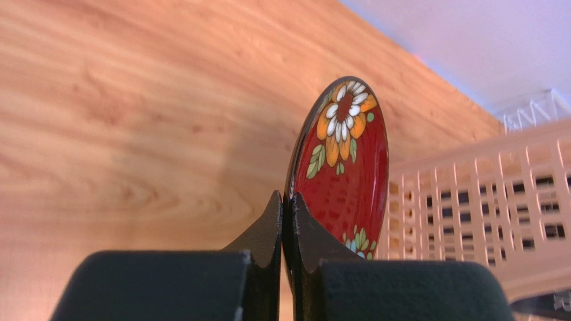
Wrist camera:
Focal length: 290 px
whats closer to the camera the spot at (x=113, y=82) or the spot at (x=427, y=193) spot at (x=113, y=82)
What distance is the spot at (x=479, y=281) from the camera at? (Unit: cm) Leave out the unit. 3.2
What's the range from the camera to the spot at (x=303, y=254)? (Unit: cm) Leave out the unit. 7.4
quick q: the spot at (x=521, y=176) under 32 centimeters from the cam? yes
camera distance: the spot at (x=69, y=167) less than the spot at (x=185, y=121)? yes
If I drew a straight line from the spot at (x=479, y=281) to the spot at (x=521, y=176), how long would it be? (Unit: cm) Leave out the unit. 27.3
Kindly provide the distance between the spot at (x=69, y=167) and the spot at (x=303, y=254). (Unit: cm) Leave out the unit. 19.9
